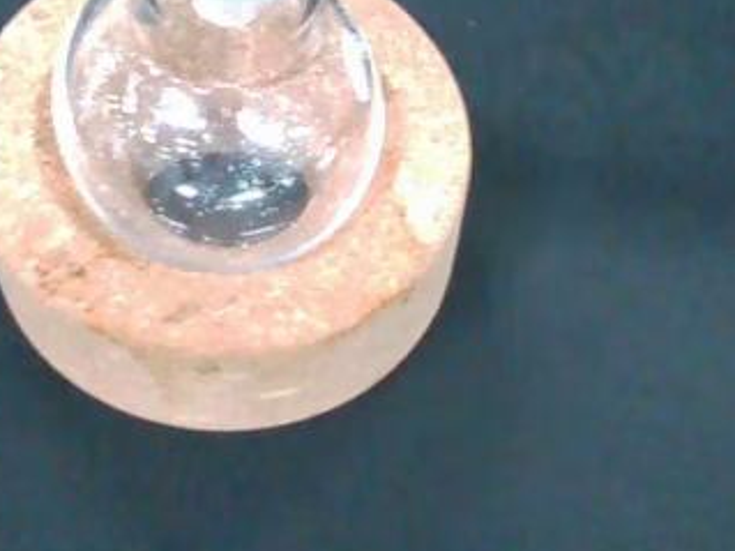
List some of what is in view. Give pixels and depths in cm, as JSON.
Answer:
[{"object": "round-bottom flask", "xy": [222, 118], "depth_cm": 20.7}]

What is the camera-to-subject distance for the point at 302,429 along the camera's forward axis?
23.0 centimetres

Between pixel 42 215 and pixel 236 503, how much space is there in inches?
2.10

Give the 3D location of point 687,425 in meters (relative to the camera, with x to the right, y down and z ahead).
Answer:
(0.054, 0.025, 0.235)

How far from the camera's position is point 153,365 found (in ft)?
0.687

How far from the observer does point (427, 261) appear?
0.703ft

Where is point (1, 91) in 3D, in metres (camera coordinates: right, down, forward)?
(-0.056, -0.028, 0.222)

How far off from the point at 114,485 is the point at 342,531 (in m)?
0.036

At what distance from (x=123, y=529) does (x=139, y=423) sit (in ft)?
0.059

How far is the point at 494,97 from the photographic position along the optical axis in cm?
26.6

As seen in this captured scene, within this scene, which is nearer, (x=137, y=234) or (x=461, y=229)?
(x=137, y=234)

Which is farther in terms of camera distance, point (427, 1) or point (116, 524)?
point (427, 1)

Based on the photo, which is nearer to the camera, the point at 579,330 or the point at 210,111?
the point at 210,111

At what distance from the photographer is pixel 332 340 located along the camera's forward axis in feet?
0.687

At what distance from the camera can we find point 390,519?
22.3 centimetres

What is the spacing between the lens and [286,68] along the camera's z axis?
20.5 cm

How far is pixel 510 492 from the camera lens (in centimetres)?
22.7
